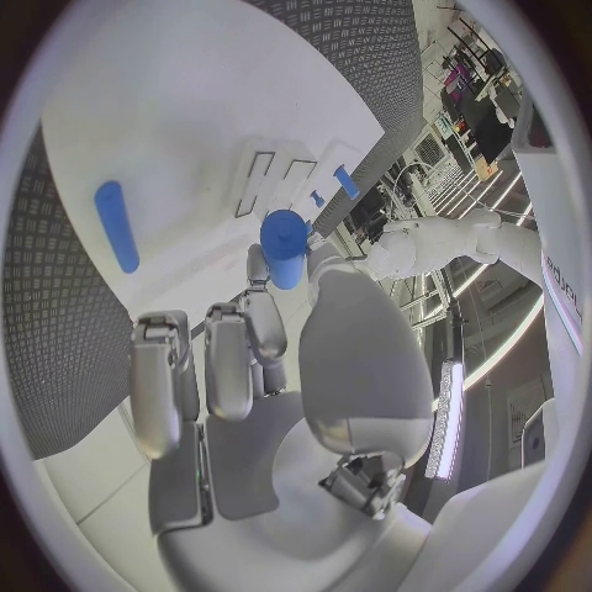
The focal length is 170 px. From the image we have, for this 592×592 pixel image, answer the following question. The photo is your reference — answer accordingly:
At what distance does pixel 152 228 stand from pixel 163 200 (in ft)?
0.071

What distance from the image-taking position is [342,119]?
133 mm

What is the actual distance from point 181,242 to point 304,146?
0.135 m

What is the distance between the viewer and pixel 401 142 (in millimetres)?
326

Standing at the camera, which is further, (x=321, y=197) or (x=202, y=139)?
(x=321, y=197)

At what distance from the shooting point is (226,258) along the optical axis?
0.211 meters

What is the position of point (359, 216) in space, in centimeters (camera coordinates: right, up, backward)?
(80.9, 74.0, -175.8)

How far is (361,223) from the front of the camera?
1.761 metres

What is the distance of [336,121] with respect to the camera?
13.2 cm

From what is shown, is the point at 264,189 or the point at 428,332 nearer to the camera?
the point at 264,189

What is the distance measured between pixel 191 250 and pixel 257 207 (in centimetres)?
7.3

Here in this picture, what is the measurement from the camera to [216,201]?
4.78 inches

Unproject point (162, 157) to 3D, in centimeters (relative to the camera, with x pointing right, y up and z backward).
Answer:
(-7.0, 6.1, -6.3)

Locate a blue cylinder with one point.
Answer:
(117, 225)

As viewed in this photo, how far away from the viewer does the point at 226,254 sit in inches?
8.05

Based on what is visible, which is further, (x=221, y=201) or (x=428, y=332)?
(x=428, y=332)

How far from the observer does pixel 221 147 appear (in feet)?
0.282

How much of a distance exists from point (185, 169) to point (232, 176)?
0.132ft
